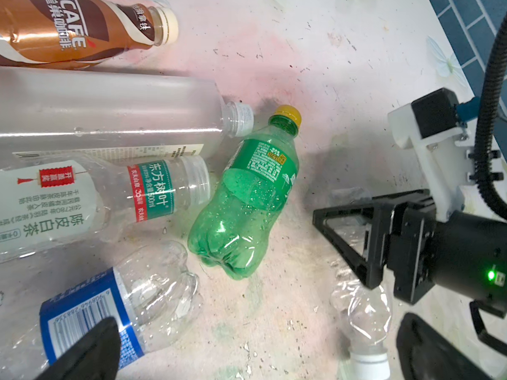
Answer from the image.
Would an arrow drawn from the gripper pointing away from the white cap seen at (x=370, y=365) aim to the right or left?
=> Left.
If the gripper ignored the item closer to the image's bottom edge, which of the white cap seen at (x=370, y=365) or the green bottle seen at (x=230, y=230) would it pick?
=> The green bottle.
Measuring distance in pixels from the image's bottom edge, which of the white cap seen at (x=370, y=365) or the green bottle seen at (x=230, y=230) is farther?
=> The green bottle.
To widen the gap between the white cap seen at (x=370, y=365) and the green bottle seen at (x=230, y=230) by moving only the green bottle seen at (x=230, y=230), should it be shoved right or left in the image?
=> Left.
